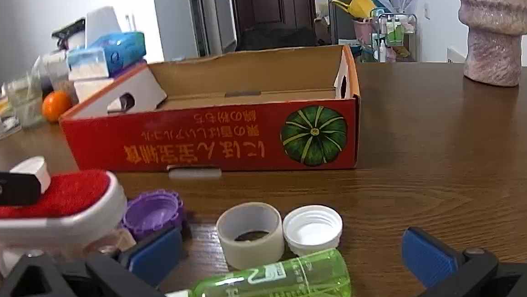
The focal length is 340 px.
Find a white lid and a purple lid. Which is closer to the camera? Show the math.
White lid: pixel (312, 229), depth ≈ 22.6 cm
Purple lid: pixel (153, 215), depth ≈ 25.8 cm
Depths: 22.6 < 25.8
Answer: white lid
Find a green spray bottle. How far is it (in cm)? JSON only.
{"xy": [274, 290], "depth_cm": 16.8}
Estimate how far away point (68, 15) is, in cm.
256.6
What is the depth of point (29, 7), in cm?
252.6
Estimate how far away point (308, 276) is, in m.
0.17
